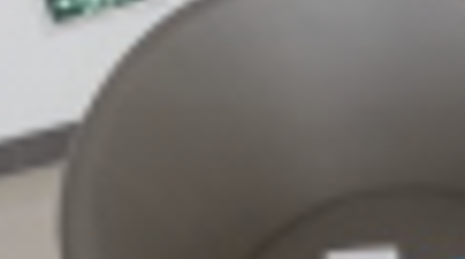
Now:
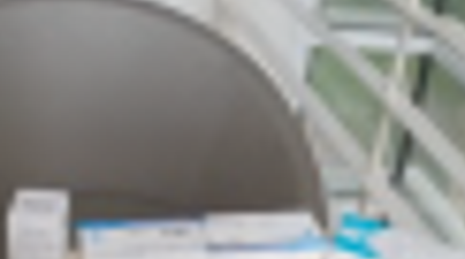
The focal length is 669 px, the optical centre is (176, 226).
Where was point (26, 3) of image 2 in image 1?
out of view
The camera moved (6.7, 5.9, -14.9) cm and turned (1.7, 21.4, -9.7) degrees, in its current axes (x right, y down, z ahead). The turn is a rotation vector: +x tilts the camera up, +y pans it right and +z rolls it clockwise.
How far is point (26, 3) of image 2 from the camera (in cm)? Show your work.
Match in image 1: out of view, so can't triangulate
Depth ≈ 112.4 cm
